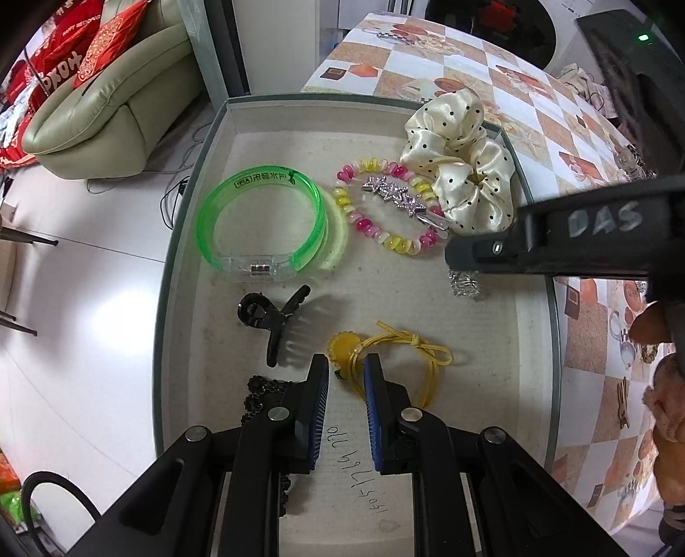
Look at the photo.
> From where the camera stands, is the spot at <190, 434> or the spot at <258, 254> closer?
spot at <190, 434>
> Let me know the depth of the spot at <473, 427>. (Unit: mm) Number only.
128
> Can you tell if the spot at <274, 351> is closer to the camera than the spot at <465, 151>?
Yes
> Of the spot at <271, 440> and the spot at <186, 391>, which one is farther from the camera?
spot at <186, 391>
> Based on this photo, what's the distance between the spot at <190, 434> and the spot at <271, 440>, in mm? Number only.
26
